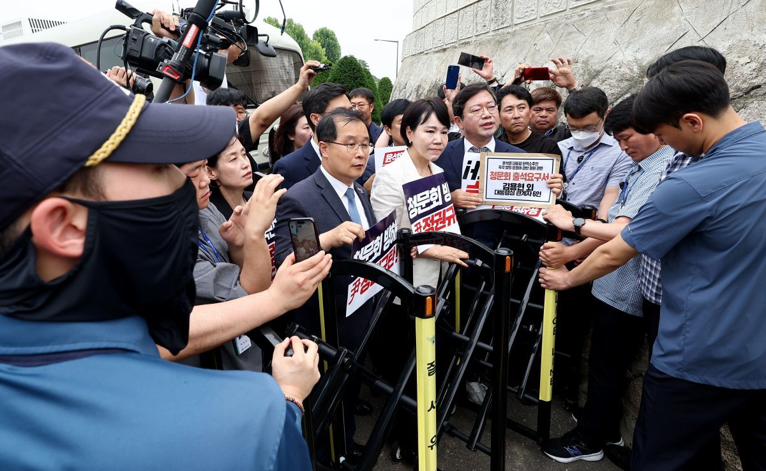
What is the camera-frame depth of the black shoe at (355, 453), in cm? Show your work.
Opposite edges: (354, 440), (354, 467)
True size across the line of sight ≈ 13.9 cm
Size in pixels = 467 - 440 = 27 px
Focal length ≈ 430 px
Depth = focal length * true size / size in pixels = 430 * 13.9 / 27 = 221.4 cm
